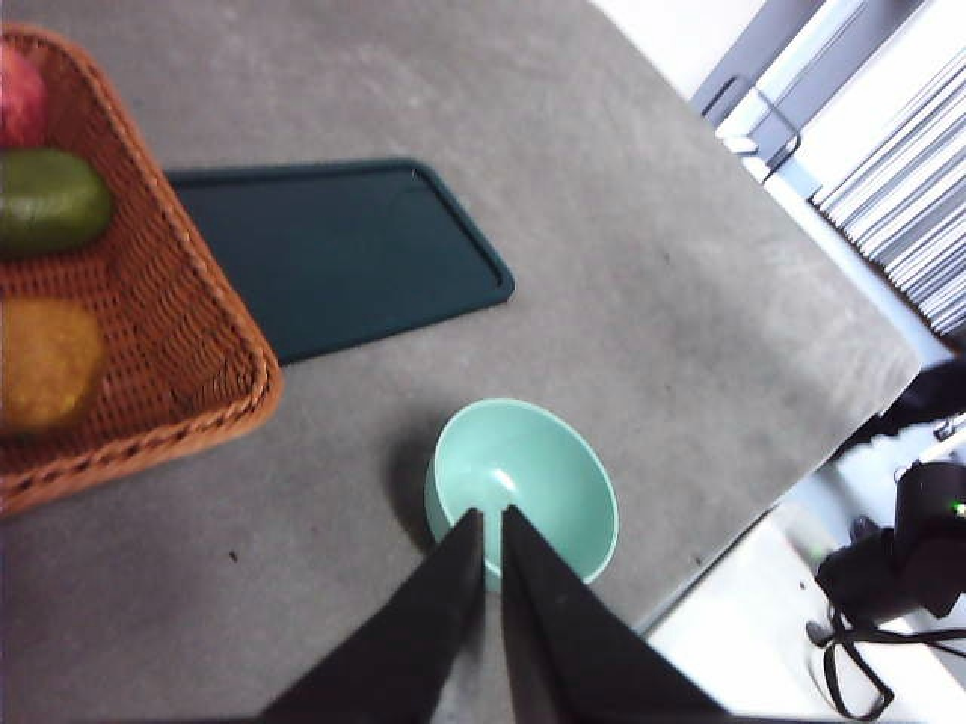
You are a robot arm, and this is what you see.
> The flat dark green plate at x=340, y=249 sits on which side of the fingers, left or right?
For the flat dark green plate at x=340, y=249, it's left.
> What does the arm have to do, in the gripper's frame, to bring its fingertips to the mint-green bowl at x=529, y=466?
The hand-frame displacement from the fingertips to the mint-green bowl at x=529, y=466 is 0.8 in right, 5.9 in down and 11.4 in forward.
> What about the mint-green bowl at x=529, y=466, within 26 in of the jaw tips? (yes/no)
Yes
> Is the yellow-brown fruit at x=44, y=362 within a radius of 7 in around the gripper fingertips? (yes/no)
No
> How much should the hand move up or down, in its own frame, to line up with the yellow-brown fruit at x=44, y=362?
The TCP, moving up or down in the end effector's frame to center on the yellow-brown fruit at x=44, y=362, needs to go 1.4 in down.
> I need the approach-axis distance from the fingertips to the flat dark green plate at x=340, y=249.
I'd say 15.6 in.
